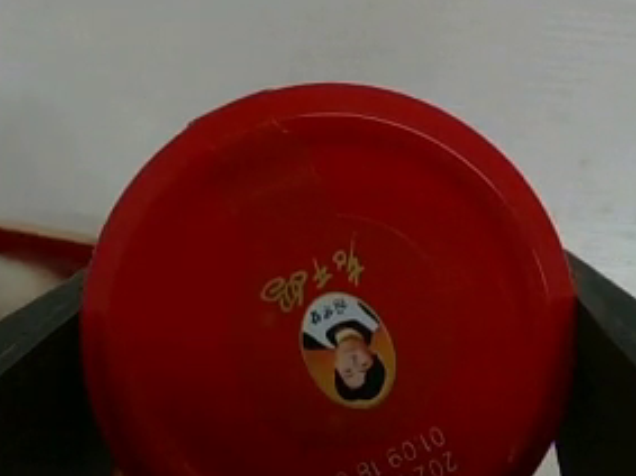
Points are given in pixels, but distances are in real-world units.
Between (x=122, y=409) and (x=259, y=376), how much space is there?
1.8cm

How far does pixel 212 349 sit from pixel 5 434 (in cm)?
2.8

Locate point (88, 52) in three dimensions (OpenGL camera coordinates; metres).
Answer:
(-0.100, 0.082, -0.388)

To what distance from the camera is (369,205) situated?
0.117m

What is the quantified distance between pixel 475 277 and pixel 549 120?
0.255 m

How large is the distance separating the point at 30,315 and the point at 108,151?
0.879 feet

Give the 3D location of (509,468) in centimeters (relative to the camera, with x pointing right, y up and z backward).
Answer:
(2.4, -2.9, -11.4)

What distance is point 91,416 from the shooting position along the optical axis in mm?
123

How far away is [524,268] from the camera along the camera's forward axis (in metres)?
0.116

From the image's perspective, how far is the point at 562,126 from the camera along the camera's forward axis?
0.352 m

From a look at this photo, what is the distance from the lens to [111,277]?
118 mm

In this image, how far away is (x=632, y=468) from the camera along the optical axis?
91 mm

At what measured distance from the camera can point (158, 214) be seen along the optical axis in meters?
0.118

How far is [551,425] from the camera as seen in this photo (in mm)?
116

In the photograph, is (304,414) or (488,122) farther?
(488,122)

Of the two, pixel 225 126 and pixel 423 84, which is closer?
pixel 225 126

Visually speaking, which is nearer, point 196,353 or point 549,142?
point 196,353

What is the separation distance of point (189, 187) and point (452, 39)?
0.271 metres

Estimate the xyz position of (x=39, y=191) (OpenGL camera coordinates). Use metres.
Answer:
(-0.116, 0.020, -0.376)

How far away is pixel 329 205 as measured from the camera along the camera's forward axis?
0.117 m

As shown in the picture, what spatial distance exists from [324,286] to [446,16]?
0.277m
